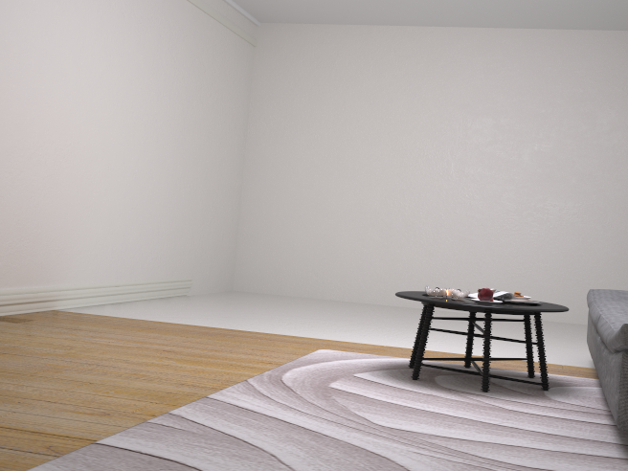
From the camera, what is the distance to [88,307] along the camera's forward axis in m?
7.05

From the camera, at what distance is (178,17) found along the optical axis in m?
8.13

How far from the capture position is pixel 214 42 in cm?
900

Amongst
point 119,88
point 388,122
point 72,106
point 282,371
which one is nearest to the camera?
point 282,371

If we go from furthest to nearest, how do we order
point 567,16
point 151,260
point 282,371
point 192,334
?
1. point 567,16
2. point 151,260
3. point 192,334
4. point 282,371

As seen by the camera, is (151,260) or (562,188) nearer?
(151,260)

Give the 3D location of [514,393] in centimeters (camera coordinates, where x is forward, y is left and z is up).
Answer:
(425, -100, -79)

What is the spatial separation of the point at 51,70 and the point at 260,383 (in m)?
3.35

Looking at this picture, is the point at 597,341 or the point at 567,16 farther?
the point at 567,16

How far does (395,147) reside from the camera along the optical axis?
963 cm

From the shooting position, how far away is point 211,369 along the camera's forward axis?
4.42m

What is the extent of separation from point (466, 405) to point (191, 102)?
5.53 meters

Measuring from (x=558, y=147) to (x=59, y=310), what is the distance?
215 inches

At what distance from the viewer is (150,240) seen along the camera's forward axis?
8.01 m

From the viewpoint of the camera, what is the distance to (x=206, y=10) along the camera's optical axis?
8659mm

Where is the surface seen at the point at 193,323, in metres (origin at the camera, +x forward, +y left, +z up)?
(6.51, 0.90, -0.66)

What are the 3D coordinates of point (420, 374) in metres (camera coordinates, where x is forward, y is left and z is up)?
(4.64, -0.58, -0.76)

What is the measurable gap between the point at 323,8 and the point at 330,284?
3.12m

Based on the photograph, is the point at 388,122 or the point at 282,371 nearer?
the point at 282,371

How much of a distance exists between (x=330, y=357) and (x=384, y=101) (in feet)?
17.0

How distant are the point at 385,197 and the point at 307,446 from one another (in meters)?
6.87

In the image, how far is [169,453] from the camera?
273 centimetres

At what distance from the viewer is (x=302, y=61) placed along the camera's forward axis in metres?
9.95
